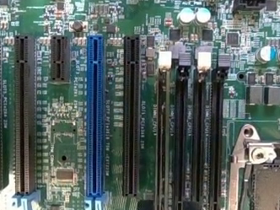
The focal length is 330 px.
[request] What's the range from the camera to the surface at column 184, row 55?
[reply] 179 mm
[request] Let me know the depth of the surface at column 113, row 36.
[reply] 197 mm
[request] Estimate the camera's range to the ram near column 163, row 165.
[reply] 194 mm
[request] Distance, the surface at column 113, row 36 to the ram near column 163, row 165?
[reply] 81 mm
